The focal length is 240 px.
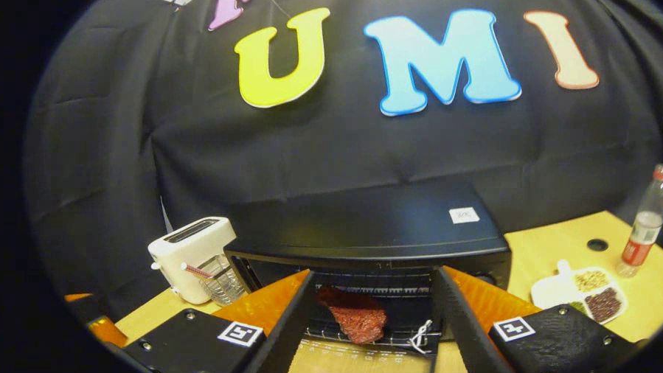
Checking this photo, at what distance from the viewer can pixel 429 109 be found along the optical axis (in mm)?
440

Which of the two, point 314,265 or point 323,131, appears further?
point 323,131

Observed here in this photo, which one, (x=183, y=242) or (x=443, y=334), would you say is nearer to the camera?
(x=443, y=334)

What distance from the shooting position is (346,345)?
0.24 metres

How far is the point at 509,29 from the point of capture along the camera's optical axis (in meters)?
0.32

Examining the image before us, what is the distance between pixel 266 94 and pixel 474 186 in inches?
22.45

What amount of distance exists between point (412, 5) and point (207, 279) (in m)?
0.84

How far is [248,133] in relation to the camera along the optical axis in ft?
2.05

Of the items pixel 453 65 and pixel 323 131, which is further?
pixel 323 131

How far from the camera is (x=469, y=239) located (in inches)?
6.78

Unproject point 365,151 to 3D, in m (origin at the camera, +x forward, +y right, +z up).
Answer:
(0.512, 0.074, 0.088)

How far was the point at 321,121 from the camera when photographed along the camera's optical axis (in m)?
0.54

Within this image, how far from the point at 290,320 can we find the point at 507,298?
106mm

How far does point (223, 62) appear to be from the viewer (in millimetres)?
624

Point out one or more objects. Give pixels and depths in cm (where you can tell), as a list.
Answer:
- electric oven (369, 236): 22.7 cm
- red meat slab (356, 321)

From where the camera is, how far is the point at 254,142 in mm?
622

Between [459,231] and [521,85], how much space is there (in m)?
0.44

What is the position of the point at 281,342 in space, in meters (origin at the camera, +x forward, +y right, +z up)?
(0.077, -0.025, -0.074)
